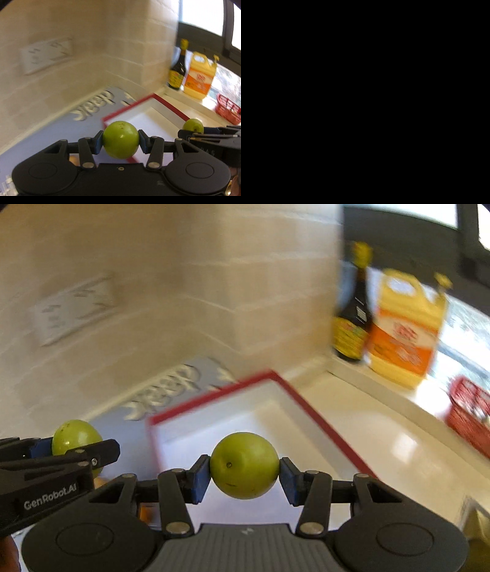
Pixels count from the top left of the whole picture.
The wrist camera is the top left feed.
Checking: how far is the green apple at (x=120, y=139) from my camera right now in cm? Round it.
Answer: 12
Compare the spot at (x=104, y=73) with the spot at (x=188, y=118): which one is closer to the camera?
Answer: spot at (x=188, y=118)
So which is further, the spot at (x=119, y=33) or the spot at (x=143, y=29)?
Answer: spot at (x=119, y=33)
Distance of the spot at (x=120, y=73) from the lens in cm? Round it.
Answer: 43
how about the spot at (x=191, y=92), is it farther than 37 centimeters from the camera
Write 1 for yes and 0 for no.
Answer: 1
Next, the distance between the green apple at (x=120, y=139) and the spot at (x=143, y=29). [cm] Round it.
Answer: 31
How far away does the spot at (x=83, y=44) sit from the point where this was shot in cm? Round it.
Answer: 35
